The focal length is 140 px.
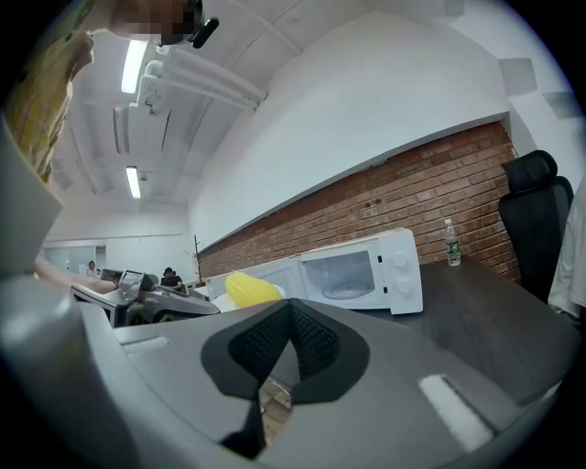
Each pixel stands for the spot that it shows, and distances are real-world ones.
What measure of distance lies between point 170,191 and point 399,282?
476.4 centimetres

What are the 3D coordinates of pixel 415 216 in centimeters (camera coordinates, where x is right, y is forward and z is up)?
(70.0, 64.6, 9.0)

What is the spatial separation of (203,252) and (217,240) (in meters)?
1.46

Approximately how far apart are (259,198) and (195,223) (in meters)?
2.73

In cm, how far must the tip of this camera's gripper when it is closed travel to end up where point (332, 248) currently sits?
41.0

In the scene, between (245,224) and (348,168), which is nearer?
(348,168)

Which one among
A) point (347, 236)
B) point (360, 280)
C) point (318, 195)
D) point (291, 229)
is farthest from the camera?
point (291, 229)

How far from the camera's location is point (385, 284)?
37.4 cm

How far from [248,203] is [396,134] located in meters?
1.39

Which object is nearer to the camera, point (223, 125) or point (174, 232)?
point (223, 125)

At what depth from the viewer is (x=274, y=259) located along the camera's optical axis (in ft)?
4.61

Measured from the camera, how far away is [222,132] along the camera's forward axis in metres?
1.85

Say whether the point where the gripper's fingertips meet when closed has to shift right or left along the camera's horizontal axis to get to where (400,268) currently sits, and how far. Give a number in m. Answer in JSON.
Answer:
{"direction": "right", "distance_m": 0.299}

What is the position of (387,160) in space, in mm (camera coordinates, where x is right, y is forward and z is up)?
(588, 714, 448)

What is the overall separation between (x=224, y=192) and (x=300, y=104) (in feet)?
4.83

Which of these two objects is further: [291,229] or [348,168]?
[291,229]

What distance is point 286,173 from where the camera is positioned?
3.541 feet

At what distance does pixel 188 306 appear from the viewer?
0.14m

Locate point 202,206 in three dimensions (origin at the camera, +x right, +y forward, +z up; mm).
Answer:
(-1879, 2539, 531)

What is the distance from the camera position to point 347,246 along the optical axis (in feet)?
1.49

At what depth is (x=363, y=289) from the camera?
0.50 metres

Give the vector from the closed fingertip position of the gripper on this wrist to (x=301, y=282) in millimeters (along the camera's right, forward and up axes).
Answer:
(40, 455, -159)

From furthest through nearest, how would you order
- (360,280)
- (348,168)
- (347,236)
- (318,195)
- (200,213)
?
1. (200,213)
2. (318,195)
3. (347,236)
4. (348,168)
5. (360,280)

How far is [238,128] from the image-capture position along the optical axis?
5.211 ft

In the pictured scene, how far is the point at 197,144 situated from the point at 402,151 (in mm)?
2885

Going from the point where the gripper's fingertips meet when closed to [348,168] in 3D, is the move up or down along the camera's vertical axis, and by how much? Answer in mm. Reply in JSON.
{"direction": "up", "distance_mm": 445}

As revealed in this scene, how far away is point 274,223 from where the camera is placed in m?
1.38
